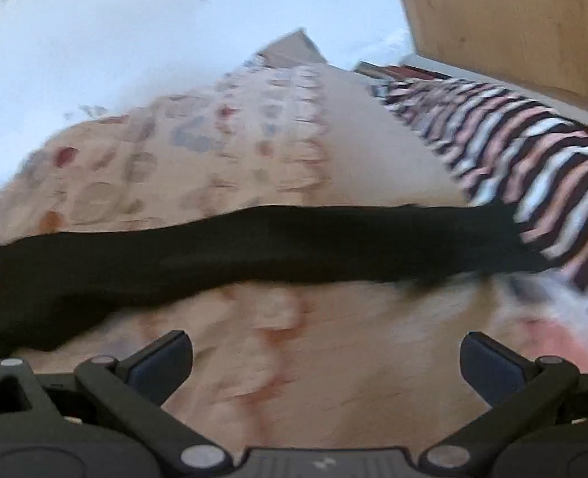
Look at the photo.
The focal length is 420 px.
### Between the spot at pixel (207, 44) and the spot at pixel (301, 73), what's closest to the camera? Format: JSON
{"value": "spot at pixel (301, 73)"}

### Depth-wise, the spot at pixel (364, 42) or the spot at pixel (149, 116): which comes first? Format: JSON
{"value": "spot at pixel (149, 116)"}

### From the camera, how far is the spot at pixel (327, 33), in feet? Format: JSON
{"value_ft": 4.0}

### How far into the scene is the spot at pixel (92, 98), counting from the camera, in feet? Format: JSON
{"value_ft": 4.1}

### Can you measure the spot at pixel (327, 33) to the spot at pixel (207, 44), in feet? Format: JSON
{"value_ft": 1.3}

